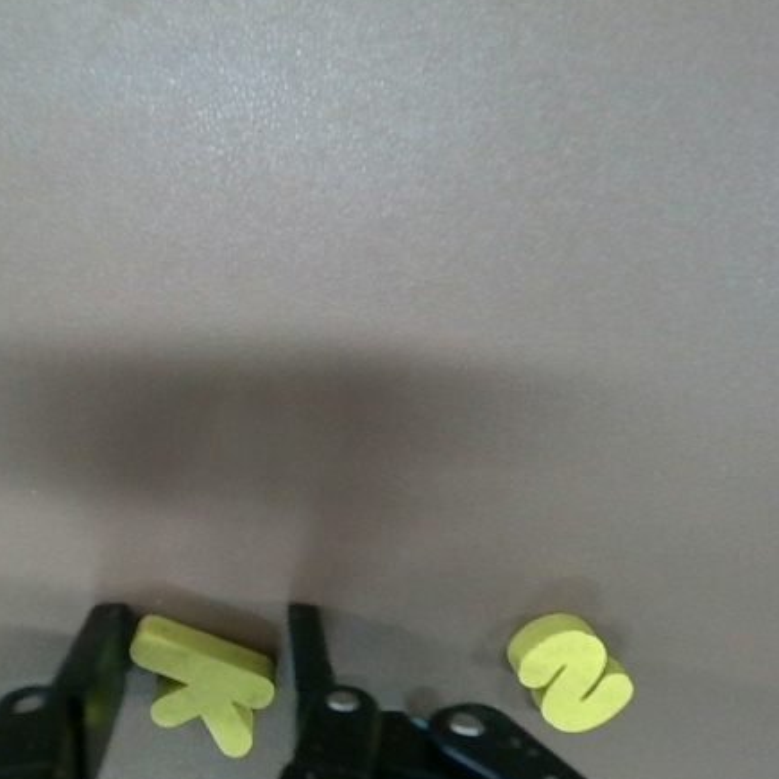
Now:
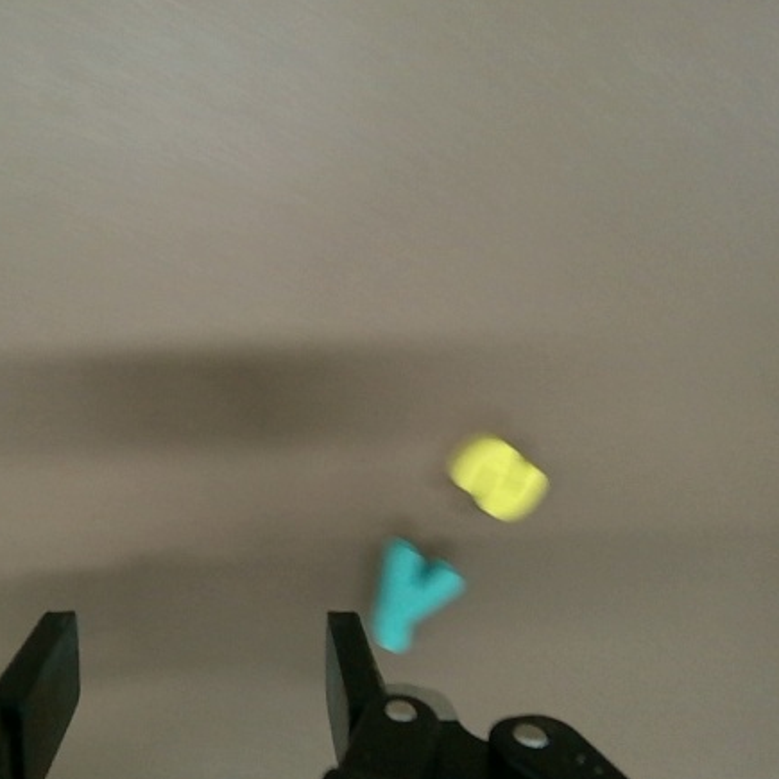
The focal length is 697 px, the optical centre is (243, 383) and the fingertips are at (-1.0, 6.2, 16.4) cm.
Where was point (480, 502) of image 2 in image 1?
[538, 700]
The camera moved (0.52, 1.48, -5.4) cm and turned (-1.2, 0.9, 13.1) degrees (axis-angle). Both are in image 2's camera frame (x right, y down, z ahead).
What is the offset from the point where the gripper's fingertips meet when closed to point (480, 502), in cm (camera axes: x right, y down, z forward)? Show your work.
Same point in image 1: (538, 700)
Lens distortion: small
With the camera's turn undone = (538, 700) rotated by (1.2, -0.9, -13.1) degrees = (584, 608)
Shift in y = 608 - 502 = 106 px
Pixels from centre = 608 - 383 = 225 px
Depth = (focal length * move down - pixels from centre * move ahead) / shift = (697 * 1.48 - 225 * (-5.4)) / 106 = (1031.56 - (-1215)) / 106 = 2246.56 / 106 = 21.2 cm
Right of the camera = (x - centre x) * depth / focal length = (480 - 243) * 21.2 / 697 = 7.2 cm
Down from the camera = (y - centre y) * depth / focal length = (502 - 383) * 21.2 / 697 = 3.6 cm
From the fingertips = (right, down, depth) - fingertips = (7.2, 3.6, 21.2) - (-1.0, 6.2, 16.4) = (8.2, -2.6, 4.8) cm
Between the fingers? no
